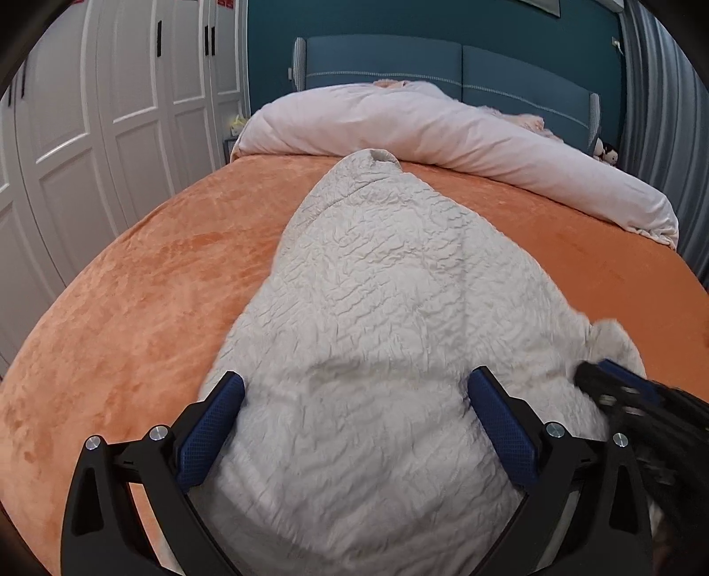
### What is the distance between the point at [423, 434] and the rolled duvet at [443, 129], measured point to point? Give it in inches.
28.1 in.

### Is the point at [423, 434] less than 6.5 in from the camera? Answer yes or no.
Yes.

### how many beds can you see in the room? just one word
one

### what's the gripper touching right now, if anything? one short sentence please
it's touching a white, textured piece of fabric.

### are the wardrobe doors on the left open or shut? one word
shut

